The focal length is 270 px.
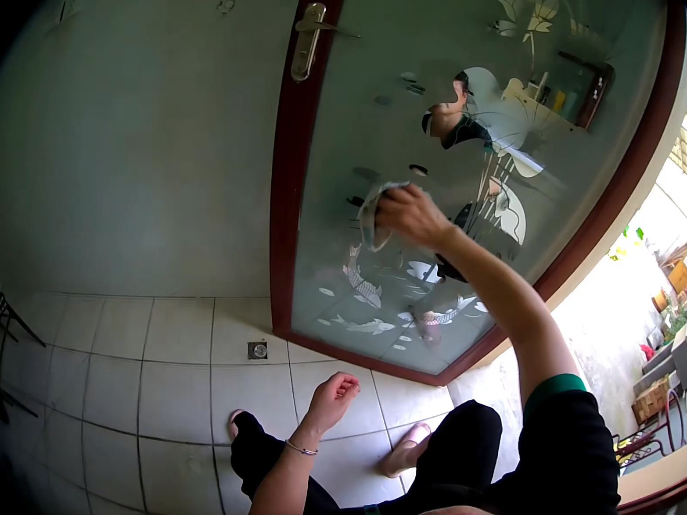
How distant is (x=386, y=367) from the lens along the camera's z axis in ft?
3.31

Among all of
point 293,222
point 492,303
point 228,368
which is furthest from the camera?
point 228,368

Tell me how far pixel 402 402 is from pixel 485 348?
39.1cm

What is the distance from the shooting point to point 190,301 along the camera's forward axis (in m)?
1.03

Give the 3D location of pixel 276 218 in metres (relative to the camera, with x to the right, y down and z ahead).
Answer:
(-0.160, -0.092, 0.622)

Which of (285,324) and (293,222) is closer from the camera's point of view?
(293,222)

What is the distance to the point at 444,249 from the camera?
0.43m

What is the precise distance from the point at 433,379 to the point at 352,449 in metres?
0.43

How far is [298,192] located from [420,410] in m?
0.90

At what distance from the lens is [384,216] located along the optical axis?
0.47m

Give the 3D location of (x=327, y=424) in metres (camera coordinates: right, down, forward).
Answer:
(-0.032, 0.281, 0.392)

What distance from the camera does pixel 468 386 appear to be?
940mm

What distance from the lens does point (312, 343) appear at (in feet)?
3.41

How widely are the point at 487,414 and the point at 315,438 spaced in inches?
16.50

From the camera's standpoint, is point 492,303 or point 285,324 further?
point 285,324

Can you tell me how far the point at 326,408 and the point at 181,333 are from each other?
0.81 m

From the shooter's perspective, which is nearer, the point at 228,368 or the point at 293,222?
the point at 293,222

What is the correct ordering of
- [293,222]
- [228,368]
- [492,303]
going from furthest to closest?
1. [228,368]
2. [293,222]
3. [492,303]

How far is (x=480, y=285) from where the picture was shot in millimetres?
384

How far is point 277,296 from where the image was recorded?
83.4 centimetres

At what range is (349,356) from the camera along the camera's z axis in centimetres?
102.6

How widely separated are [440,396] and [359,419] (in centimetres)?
35.2

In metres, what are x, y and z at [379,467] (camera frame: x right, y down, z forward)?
(0.109, 0.721, 0.711)
